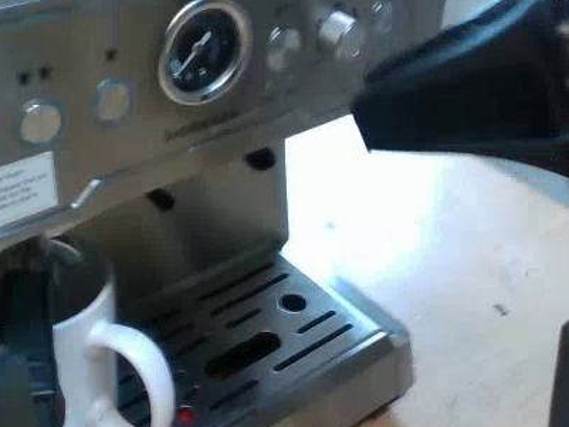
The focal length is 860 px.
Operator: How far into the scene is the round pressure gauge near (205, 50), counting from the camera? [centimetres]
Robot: 34.1 cm
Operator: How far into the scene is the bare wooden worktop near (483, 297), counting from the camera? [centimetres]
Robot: 67.0 cm
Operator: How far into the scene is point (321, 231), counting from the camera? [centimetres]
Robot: 72.4 cm
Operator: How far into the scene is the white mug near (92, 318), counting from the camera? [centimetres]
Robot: 40.7 cm
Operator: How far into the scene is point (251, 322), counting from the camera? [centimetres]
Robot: 54.2 cm
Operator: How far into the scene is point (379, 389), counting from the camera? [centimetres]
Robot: 54.2 cm
